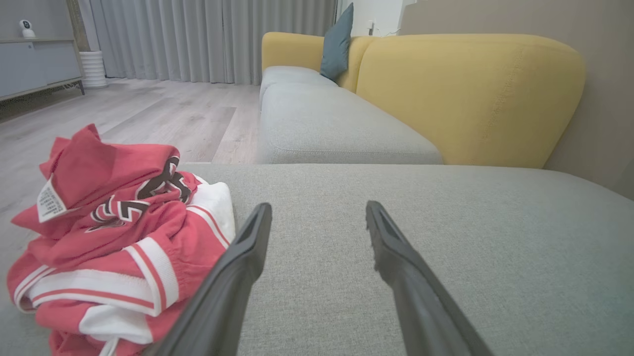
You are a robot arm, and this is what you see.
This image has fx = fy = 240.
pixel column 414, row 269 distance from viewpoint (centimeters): 7.0
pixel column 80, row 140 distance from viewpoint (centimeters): 16.3
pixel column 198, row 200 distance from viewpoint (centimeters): 26.7
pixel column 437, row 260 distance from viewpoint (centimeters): 27.1
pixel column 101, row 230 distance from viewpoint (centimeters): 18.4
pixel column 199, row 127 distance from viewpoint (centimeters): 171.5
